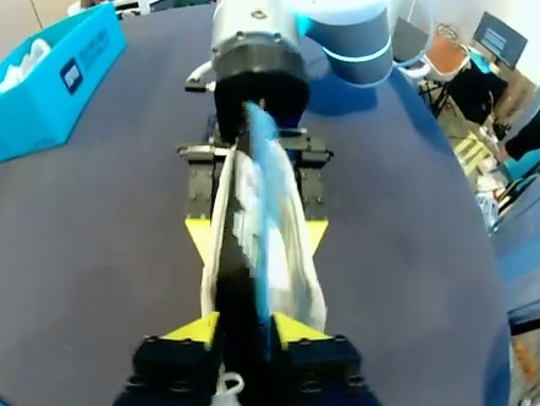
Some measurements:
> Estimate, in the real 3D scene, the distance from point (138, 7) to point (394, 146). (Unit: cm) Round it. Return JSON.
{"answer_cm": 159}
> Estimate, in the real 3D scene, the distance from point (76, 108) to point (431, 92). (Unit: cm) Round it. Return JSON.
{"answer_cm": 228}
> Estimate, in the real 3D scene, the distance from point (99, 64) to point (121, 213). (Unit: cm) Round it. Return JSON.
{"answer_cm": 37}
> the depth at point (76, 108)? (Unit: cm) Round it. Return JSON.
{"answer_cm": 34}
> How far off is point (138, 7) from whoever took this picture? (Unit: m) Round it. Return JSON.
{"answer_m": 1.05}
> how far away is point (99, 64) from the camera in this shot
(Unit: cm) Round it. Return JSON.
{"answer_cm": 39}
